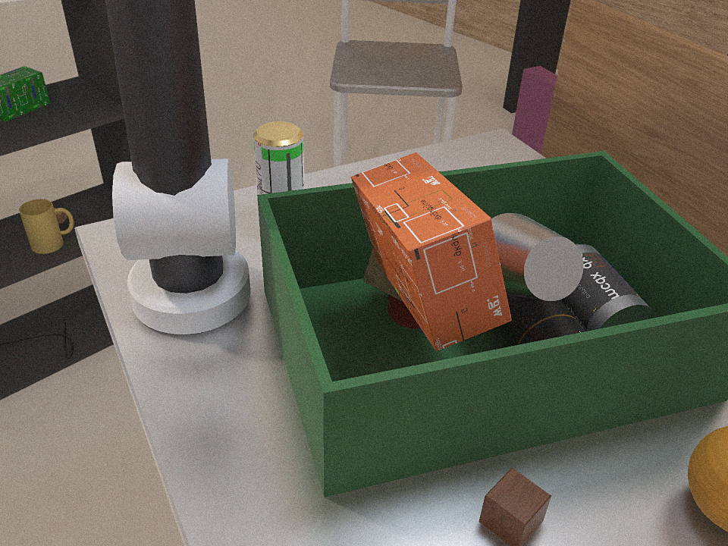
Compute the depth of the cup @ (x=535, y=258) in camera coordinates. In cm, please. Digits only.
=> 55
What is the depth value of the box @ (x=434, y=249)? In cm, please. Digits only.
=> 48
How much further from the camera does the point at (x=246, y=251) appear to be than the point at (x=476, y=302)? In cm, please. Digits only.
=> 28
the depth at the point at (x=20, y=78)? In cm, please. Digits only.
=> 158
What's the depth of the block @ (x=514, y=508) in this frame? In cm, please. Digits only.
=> 50
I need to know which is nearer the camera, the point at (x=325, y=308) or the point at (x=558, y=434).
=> point at (x=558, y=434)
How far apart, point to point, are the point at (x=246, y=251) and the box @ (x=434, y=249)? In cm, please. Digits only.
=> 36
